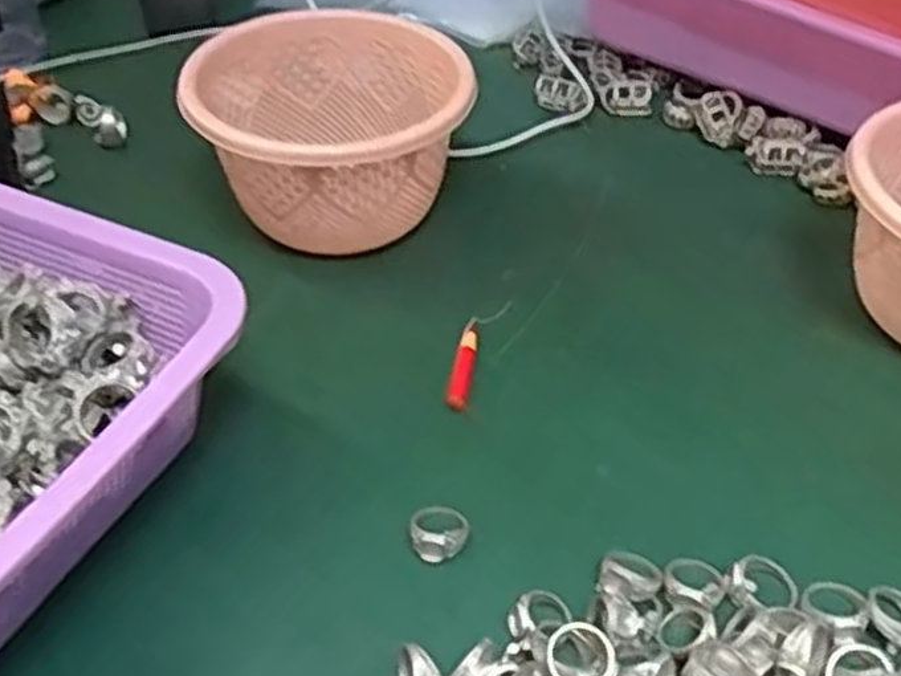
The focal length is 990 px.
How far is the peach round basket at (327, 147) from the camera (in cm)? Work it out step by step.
Edges: (175, 93), (478, 93)
Real span ~ 16.6 cm
Apparent span = 478 - 175 = 303 px
Distance from the camera = focal length * real span / apparent span = 990 * 16.6 / 303 = 54.2 cm
